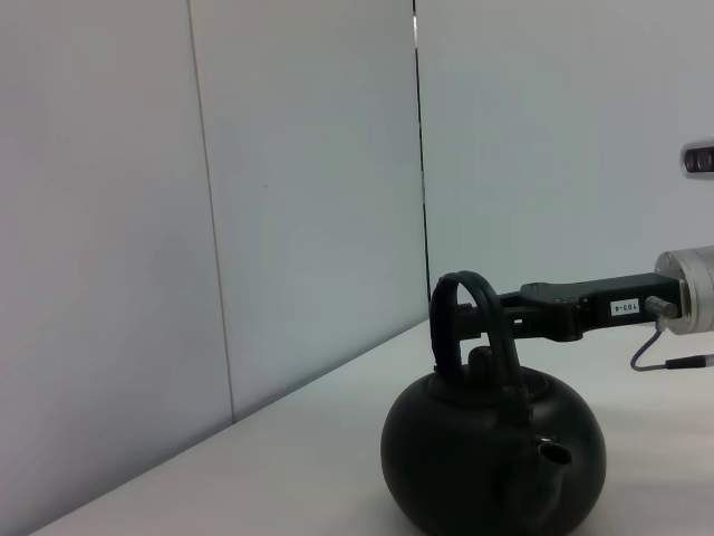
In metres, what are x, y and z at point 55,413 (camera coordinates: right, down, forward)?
(-0.208, 0.101, 0.485)

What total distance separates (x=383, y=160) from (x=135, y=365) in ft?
1.422

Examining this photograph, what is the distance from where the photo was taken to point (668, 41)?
2.493 feet

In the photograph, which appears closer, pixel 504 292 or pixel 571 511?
pixel 571 511

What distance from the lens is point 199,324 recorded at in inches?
23.53

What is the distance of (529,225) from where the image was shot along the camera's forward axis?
890mm

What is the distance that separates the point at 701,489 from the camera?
44.1cm

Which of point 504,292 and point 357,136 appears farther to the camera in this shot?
point 504,292

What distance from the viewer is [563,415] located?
1.244 ft

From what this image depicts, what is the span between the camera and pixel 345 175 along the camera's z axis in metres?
0.781

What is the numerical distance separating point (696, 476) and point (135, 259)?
0.434 metres

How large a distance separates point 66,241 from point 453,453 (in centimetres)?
30.7

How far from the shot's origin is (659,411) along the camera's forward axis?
57.3 cm

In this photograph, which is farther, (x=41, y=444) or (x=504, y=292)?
(x=504, y=292)

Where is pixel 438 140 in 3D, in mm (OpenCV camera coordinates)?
(122, -177, 925)

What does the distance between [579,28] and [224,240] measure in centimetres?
49.6

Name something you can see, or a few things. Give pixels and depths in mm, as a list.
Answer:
- handle (446, 331): 411 mm

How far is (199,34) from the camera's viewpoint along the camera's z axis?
1.914 feet
